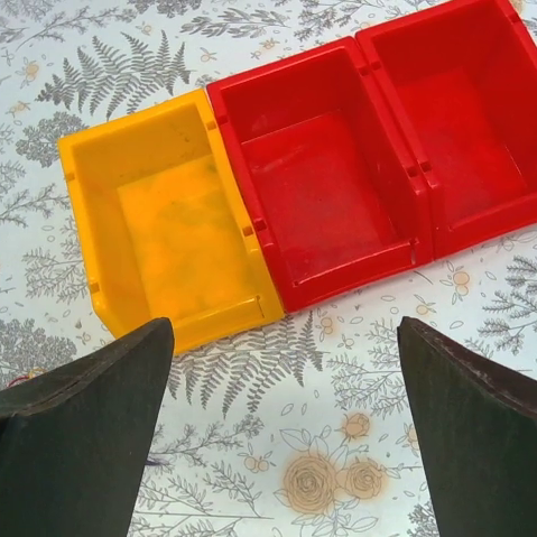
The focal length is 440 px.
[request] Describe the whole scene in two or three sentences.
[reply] A yellow bin and two red bins stand side by side in a row, all of them empty. They rest on a pale surface printed with ferns, leafy sprigs and flowers. The two dark jaws of a gripper reach in from the lower left and lower right, with nothing held between them.
[request] To grasp the yellow bin @ <166, 219>, what opening width is needed in mm? Number only.
[reply] 119
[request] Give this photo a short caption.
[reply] Three empty bins on a floral tablecloth
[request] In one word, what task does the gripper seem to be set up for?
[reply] Sorting
